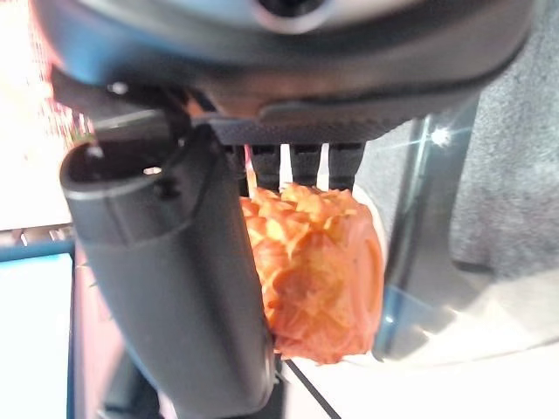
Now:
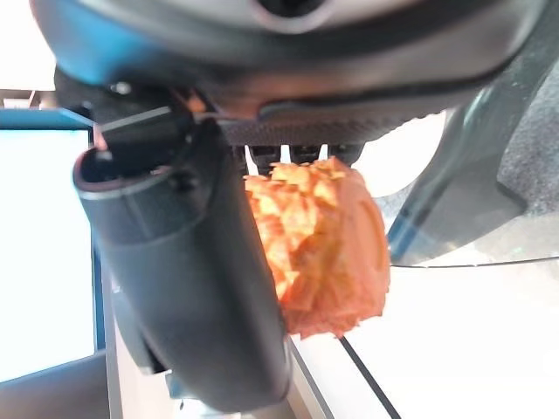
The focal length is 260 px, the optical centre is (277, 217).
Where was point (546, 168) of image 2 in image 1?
[498, 237]
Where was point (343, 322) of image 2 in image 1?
moved
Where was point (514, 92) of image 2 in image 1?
[445, 180]
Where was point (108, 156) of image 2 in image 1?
on the gripper
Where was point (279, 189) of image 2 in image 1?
moved
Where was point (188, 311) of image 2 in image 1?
moved
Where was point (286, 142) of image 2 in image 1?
on the gripper
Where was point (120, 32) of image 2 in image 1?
on the gripper
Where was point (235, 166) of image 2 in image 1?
on the gripper
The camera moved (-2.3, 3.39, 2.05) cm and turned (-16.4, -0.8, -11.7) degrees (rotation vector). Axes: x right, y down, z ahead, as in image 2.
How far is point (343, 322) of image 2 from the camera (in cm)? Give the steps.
Match in image 1: it moved, so can't triangulate
Estimated depth ≈ 10.3 cm
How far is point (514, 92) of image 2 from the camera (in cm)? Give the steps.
Match in image 1: (445, 180)
Lens distortion: small
Without the rotation = (445, 180) rotated by (16.4, 0.8, 11.7) degrees = (474, 138)
Shift in y = 138 − 92 = 46 px
Pixels from centre = 138 − 217 = -79 px
Depth = (focal length × move down − pixels from centre × move ahead) / shift = (260 × 3.39 − (-79) × 2.05) / 46 = (881.4 − (-161.95)) / 46 = 1043.35 / 46 = 22.7 cm
